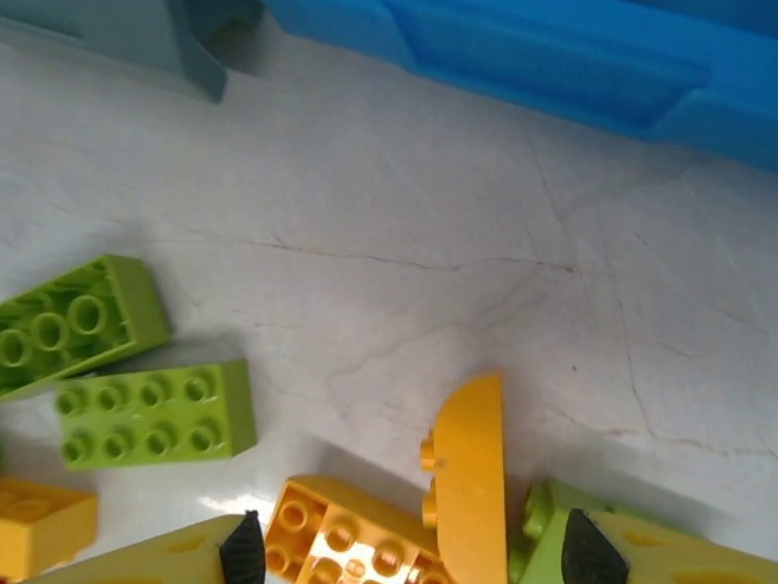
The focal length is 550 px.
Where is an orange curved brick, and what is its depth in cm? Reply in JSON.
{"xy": [468, 487], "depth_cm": 15.0}
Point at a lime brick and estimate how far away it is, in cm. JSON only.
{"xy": [152, 413], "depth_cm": 18.1}
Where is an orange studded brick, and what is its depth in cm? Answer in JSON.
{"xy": [361, 563], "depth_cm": 17.0}
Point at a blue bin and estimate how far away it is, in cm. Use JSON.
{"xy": [563, 63], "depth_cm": 12.7}
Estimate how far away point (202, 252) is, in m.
0.196
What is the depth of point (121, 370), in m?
0.201
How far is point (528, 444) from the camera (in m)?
0.178
